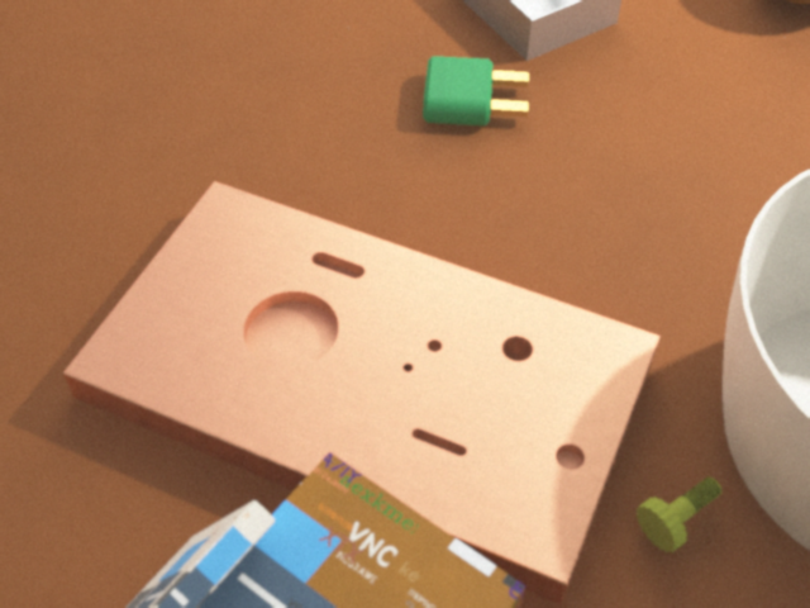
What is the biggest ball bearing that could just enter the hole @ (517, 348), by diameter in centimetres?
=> 1.2
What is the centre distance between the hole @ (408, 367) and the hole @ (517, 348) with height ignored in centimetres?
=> 4.4
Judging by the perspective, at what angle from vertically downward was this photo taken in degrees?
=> 38
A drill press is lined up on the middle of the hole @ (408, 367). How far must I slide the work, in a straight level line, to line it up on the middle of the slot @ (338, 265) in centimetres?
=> 5.9
